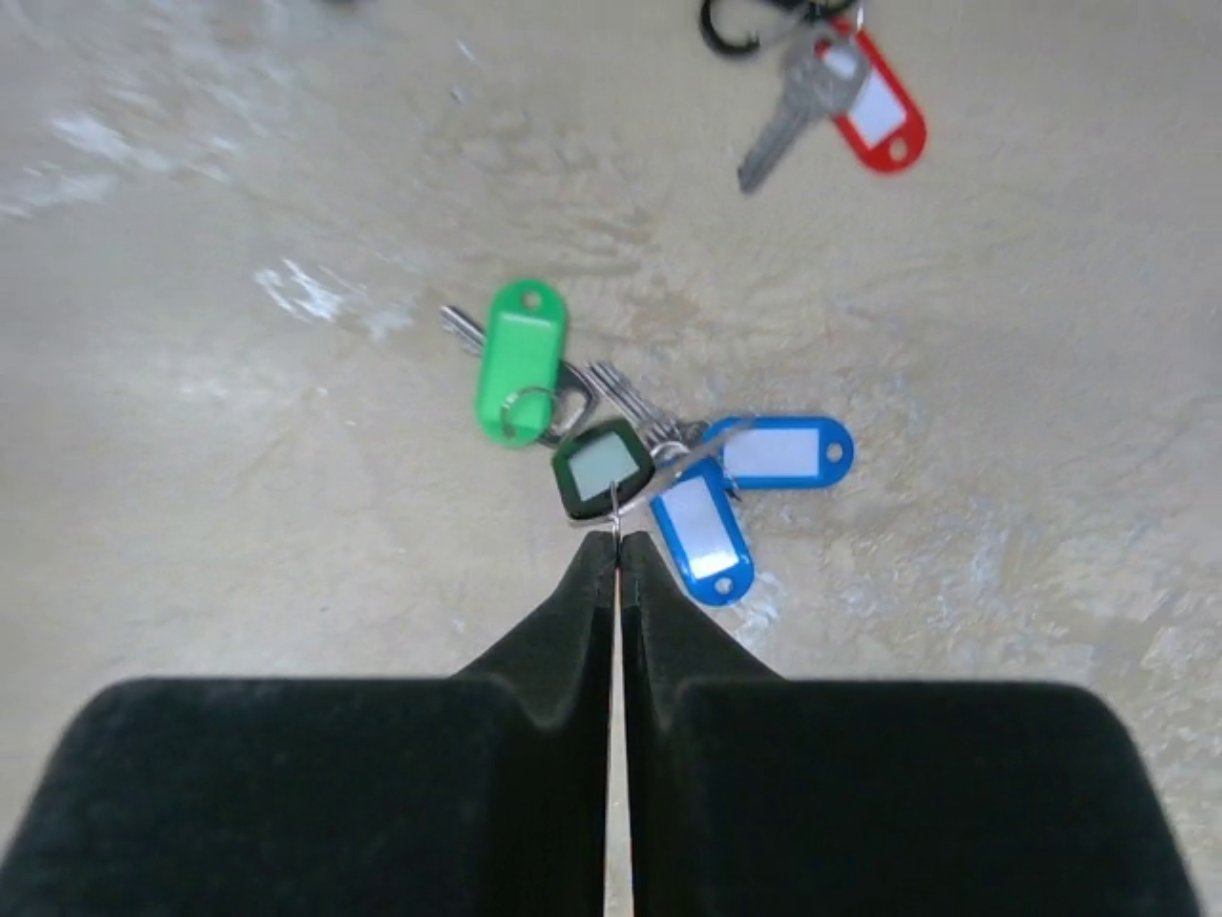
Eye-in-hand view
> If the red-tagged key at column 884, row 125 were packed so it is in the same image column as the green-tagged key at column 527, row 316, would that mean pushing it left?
Yes
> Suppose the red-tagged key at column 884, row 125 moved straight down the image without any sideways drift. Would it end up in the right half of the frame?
Yes
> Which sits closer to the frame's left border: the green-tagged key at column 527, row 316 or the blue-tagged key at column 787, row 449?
The green-tagged key
